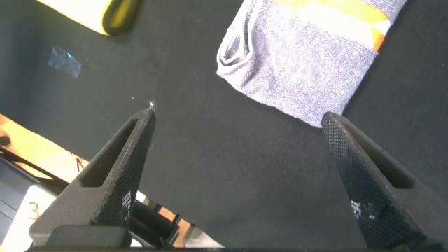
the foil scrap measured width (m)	0.031
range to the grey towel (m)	0.257
